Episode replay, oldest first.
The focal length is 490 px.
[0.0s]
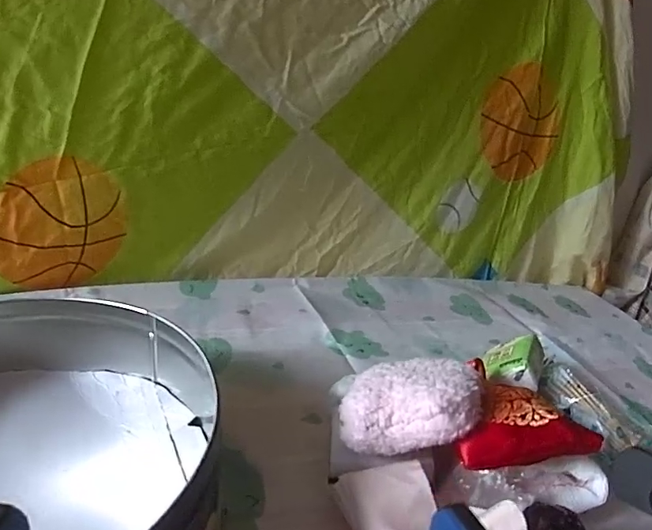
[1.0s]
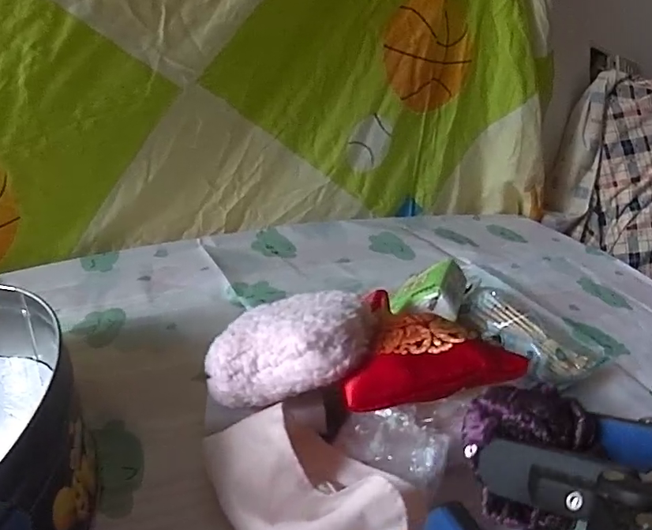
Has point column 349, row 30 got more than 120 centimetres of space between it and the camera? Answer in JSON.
{"result": false}
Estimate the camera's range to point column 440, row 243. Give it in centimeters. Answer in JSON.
{"result_cm": 53.8}
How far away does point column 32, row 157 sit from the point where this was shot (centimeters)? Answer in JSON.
{"result_cm": 38.1}
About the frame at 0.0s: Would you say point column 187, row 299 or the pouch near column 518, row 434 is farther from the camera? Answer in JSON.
{"result": "point column 187, row 299"}
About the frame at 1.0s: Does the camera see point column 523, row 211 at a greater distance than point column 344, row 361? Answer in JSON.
{"result": true}
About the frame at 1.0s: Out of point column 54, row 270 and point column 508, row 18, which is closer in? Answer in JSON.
{"result": "point column 54, row 270"}
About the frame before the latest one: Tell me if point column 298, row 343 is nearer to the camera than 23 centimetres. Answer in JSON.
{"result": false}
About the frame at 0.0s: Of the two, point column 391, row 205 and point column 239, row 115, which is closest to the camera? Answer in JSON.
{"result": "point column 239, row 115"}
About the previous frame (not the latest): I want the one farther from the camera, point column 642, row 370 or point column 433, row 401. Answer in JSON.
{"result": "point column 642, row 370"}
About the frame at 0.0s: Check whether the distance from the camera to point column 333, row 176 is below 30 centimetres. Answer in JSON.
{"result": false}
